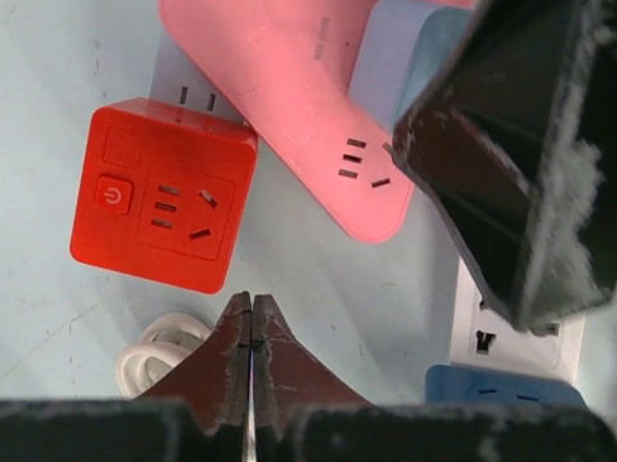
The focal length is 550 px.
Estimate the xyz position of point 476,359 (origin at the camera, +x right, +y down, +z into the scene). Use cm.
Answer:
(7.0, 5.4, 23.4)

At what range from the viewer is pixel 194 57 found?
20.5 centimetres

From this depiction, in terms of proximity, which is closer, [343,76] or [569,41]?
[569,41]

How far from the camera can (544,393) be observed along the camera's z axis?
0.217m

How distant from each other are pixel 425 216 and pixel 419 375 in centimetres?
8.0

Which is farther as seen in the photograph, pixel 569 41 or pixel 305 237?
pixel 305 237

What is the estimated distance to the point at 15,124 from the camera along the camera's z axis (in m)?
0.301

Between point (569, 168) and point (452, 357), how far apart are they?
16.8 cm

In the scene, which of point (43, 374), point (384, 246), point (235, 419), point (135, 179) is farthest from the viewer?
point (43, 374)

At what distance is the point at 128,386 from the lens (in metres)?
0.261

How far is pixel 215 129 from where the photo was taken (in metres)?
0.194

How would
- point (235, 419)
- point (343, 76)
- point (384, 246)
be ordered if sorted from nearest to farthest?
1. point (235, 419)
2. point (343, 76)
3. point (384, 246)

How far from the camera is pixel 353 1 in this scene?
8.09 inches

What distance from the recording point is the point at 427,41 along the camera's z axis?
0.529 feet

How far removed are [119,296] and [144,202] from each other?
0.136 metres

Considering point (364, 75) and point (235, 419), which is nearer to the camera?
point (235, 419)

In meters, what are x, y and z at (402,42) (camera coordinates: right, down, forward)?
(0.028, -0.057, 0.168)

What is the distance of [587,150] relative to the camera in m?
0.082

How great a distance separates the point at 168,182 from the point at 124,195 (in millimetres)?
16

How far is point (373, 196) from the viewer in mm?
226

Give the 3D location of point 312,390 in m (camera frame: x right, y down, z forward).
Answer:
(0.001, 0.024, 0.083)

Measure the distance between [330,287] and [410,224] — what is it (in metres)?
0.050
